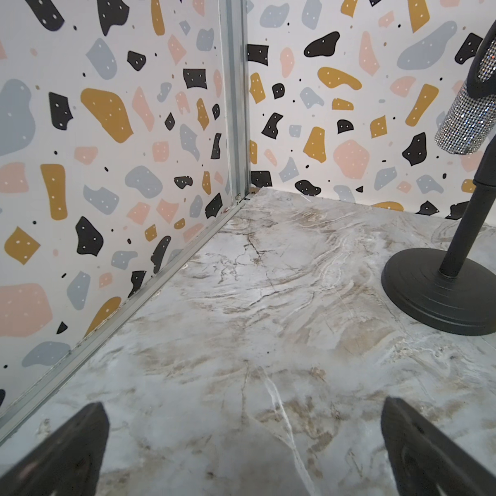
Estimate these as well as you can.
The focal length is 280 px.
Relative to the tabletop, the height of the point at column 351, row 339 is zero millimetres.
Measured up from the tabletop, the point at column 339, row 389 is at zero millimetres.
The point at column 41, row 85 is one hundred eighty-eight millimetres above the tabletop.
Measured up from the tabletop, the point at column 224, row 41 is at two hundred thirteen millimetres.
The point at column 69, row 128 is one hundred fifty-four millimetres above the tabletop.
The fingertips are one hundred eleven millimetres off the tabletop.
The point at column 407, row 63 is one hundred eighty millimetres above the tabletop.
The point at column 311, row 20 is two hundred thirty millimetres above the tabletop.
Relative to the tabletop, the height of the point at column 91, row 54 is two hundred seven millimetres.
